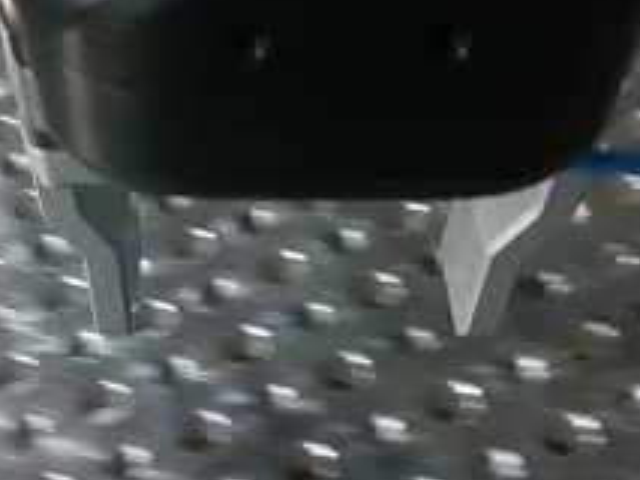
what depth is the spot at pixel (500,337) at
The spot at pixel (500,337) sits 175 mm from the camera.
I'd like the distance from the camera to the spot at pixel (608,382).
By my estimate, the spot at pixel (608,382) is 168 mm from the camera.
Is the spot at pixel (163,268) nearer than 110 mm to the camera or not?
No.
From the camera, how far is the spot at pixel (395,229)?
The z-distance from the camera to the spot at pixel (395,229) is 192 mm.
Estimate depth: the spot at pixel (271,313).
The spot at pixel (271,313) appears at a camera distance of 179 mm.
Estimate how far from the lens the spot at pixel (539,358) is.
Measured from the camera, the spot at pixel (539,358) is 171 mm away.
